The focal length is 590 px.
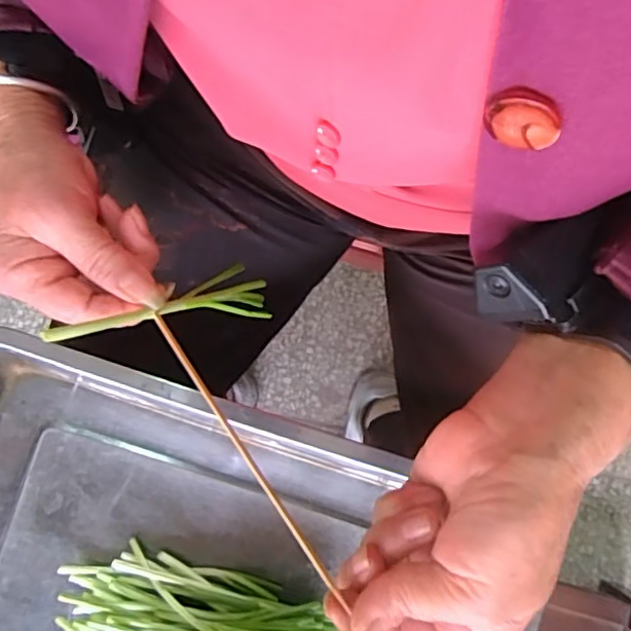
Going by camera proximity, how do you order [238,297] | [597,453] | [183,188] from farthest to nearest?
[183,188], [238,297], [597,453]

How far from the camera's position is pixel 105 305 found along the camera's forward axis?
28.8cm

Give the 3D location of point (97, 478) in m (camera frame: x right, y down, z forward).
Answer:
(-0.147, 0.110, 0.399)

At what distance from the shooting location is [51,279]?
28.1 centimetres

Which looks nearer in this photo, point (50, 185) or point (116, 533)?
point (50, 185)

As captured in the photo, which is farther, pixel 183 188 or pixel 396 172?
pixel 183 188

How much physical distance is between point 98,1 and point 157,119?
0.407 ft

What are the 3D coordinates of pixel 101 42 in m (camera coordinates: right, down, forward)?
(-0.099, -0.127, 0.275)

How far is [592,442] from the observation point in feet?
0.741

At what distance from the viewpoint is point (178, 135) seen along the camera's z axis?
368mm

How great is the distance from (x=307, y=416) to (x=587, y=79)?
76.6cm

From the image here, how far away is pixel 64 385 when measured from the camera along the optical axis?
1.315 ft

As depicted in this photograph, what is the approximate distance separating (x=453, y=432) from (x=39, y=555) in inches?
11.90

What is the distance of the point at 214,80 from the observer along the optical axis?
0.294m

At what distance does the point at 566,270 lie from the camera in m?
0.255

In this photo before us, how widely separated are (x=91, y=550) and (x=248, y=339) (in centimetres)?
17.7

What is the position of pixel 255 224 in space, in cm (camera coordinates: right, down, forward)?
(-3.9, -6.0, 38.9)

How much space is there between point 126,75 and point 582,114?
209 millimetres

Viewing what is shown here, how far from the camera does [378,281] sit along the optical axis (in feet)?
3.137

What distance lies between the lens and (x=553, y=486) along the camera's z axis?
218 millimetres

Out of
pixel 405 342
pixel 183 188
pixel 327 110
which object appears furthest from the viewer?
pixel 405 342

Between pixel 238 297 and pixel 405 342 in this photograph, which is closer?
pixel 238 297

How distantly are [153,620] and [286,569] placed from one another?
0.290ft
